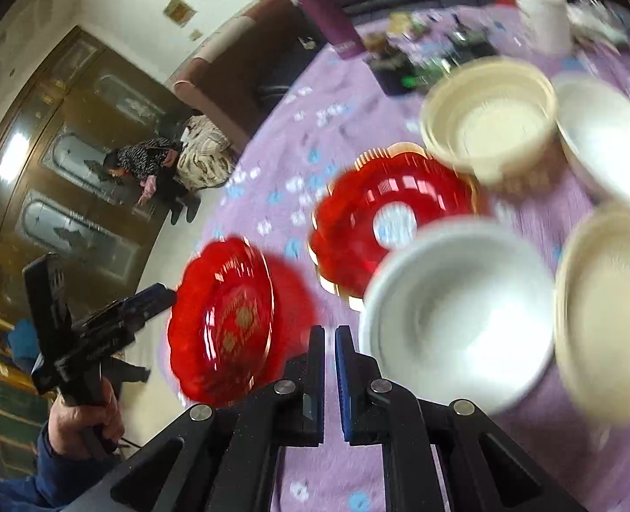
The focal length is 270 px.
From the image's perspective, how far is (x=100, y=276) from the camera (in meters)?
2.250

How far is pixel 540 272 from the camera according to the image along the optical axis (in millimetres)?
119

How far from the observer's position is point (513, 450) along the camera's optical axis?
4.2 centimetres

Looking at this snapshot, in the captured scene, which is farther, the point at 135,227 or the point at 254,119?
the point at 135,227

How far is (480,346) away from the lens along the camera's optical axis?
159 mm

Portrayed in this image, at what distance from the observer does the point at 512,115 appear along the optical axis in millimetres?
190

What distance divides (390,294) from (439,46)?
442 mm

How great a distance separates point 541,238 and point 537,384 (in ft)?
0.386

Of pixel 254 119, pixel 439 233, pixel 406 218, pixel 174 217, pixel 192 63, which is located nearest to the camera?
pixel 439 233

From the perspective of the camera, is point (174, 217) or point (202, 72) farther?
point (174, 217)

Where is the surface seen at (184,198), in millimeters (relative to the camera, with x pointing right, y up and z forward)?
(-1210, 535, 2252)

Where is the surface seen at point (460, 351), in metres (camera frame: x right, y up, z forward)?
(0.106, -0.069, 0.168)

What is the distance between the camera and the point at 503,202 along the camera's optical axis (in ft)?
0.642

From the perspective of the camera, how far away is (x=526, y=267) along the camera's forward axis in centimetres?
12.9

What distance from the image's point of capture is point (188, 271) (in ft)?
1.155

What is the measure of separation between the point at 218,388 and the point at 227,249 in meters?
0.169

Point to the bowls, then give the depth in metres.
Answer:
(459, 310), 0.175 metres

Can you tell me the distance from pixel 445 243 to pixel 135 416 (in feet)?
9.602
